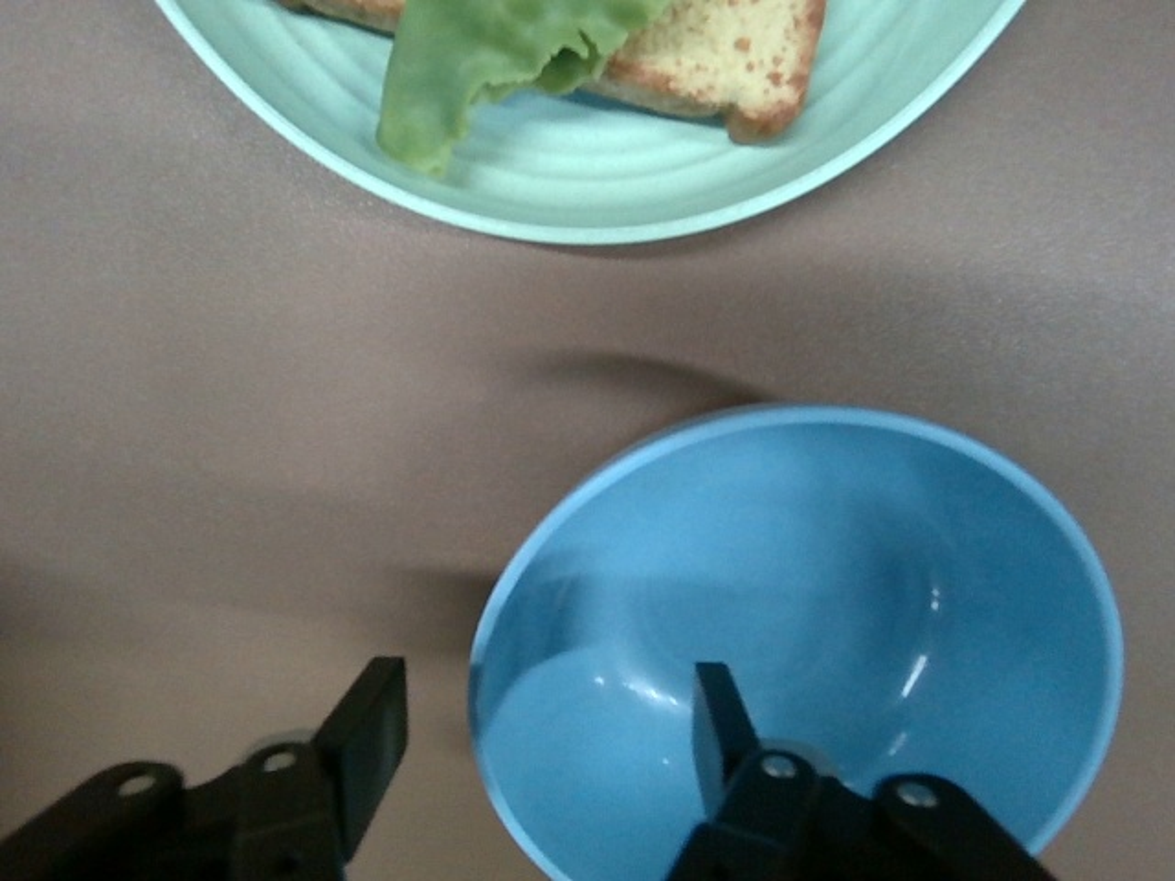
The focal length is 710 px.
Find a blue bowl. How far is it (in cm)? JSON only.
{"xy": [904, 604], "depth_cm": 18.6}
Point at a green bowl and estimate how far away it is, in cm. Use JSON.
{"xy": [577, 169], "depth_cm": 16.2}
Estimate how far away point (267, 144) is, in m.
0.170
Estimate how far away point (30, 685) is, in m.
0.217
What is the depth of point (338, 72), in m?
0.156
